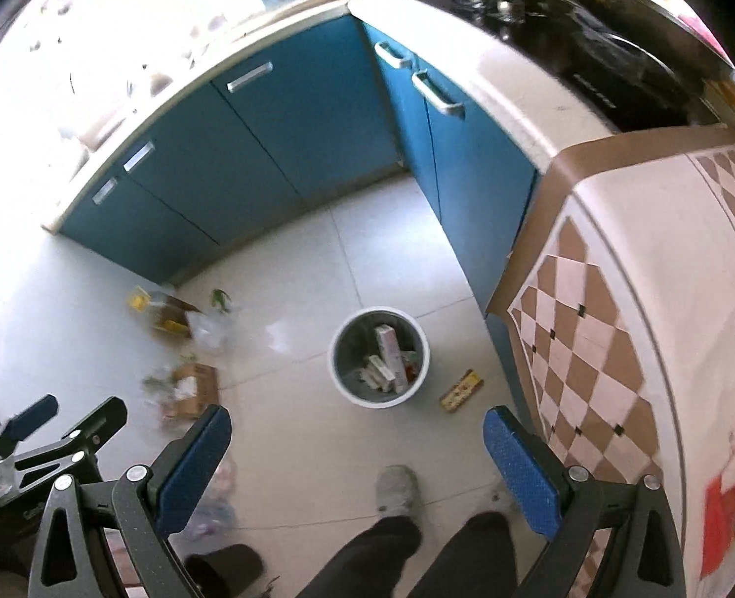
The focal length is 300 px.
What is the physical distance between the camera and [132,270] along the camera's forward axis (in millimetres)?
1048

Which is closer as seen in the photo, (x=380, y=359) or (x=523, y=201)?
(x=523, y=201)

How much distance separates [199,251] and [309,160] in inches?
24.06

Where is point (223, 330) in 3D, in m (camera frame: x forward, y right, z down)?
(1.065, -0.543, 0.114)

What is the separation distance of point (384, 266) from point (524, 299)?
69.1 cm

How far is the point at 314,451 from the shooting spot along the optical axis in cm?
89.2

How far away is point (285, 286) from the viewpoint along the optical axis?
3.677 ft

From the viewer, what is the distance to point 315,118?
795 millimetres

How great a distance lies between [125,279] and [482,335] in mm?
1384

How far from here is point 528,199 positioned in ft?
0.964

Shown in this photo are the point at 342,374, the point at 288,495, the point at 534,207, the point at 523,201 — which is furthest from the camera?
the point at 288,495

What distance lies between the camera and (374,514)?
0.778 metres

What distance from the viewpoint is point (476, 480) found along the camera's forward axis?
0.741 m

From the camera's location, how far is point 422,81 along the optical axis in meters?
0.400

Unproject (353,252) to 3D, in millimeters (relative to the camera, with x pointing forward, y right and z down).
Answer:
(1089, -48, -168)

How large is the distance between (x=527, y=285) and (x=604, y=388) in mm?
168

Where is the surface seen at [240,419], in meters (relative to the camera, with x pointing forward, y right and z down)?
(0.993, -0.463, 0.437)

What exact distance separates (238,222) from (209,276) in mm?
328

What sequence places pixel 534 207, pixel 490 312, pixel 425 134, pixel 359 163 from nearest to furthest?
pixel 534 207, pixel 490 312, pixel 425 134, pixel 359 163

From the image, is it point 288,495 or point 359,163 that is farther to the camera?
point 359,163

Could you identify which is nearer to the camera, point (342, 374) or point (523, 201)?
point (523, 201)

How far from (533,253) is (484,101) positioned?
7.02 inches

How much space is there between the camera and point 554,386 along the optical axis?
0.322 meters
